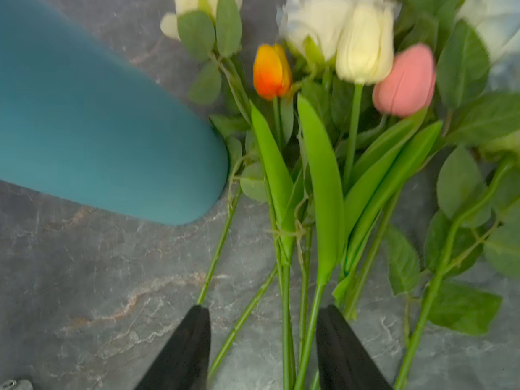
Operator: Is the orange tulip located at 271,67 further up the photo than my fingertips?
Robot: Yes.
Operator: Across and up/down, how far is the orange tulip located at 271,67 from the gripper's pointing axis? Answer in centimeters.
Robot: Shift 0.8 cm to the right and 4.9 cm up.
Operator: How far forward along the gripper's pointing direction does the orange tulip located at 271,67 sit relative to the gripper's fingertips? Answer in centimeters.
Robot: The orange tulip located at 271,67: 18.3 cm.
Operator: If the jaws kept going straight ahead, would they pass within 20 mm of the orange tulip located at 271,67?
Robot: no
